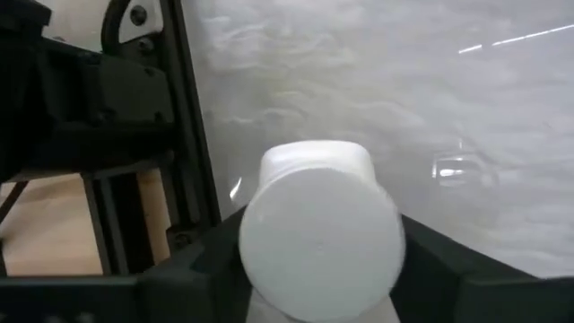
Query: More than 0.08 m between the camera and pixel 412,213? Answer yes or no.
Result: yes
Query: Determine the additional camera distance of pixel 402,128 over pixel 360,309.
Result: about 0.09 m
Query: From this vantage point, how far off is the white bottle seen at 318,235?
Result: about 0.07 m
